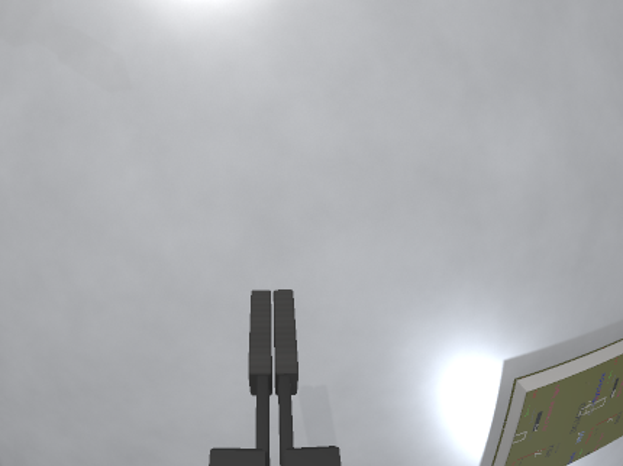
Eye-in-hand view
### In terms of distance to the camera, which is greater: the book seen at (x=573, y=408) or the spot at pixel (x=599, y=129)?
The book seen at (x=573, y=408).

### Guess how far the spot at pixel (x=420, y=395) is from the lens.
Around 256 millimeters.

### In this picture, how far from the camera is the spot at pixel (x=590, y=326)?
Around 264 millimeters.

